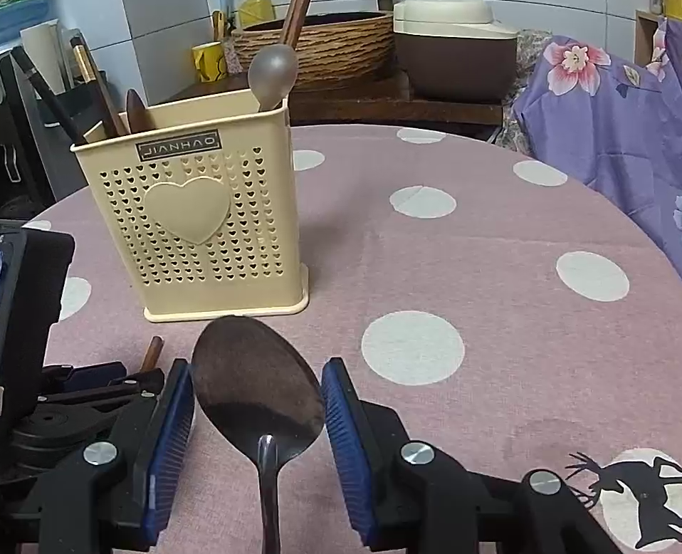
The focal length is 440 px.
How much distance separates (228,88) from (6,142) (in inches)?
21.53

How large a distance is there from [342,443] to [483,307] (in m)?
0.244

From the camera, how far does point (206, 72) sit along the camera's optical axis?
3.472ft

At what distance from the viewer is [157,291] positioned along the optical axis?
0.310 meters

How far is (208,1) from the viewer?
1086mm

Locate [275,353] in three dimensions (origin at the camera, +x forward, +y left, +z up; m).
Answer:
(0.131, 0.020, -0.023)

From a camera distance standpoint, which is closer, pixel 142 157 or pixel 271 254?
pixel 142 157

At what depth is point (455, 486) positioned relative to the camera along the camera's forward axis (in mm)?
74

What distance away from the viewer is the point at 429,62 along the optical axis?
0.683 m

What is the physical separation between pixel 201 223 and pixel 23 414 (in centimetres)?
17.1

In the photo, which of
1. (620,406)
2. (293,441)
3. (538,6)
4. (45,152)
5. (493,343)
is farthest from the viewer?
(538,6)

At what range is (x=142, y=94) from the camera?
90.4cm

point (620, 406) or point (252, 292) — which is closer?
point (620, 406)

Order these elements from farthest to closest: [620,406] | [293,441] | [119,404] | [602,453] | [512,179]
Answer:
[512,179] → [620,406] → [602,453] → [119,404] → [293,441]

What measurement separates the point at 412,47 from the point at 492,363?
61.0cm

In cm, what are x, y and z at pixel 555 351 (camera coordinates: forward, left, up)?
(27.7, -15.2, -5.2)

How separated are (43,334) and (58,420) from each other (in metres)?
0.036

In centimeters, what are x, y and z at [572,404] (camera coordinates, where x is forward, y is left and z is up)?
(24.1, -14.9, -8.0)

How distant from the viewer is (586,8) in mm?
894

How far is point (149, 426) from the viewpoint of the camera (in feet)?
0.282

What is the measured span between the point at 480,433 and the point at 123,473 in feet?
0.693

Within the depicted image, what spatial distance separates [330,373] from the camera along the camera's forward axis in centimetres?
12.0
